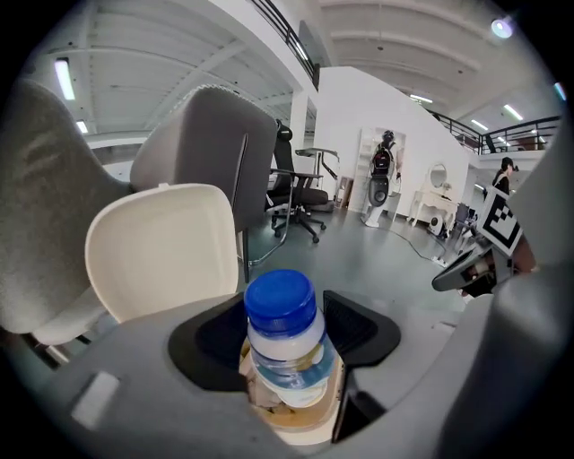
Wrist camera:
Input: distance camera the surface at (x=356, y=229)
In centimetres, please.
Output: 175.0 centimetres
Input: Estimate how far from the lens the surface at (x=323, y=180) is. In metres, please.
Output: 2.136 metres
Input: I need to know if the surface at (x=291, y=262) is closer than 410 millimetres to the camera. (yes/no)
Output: no
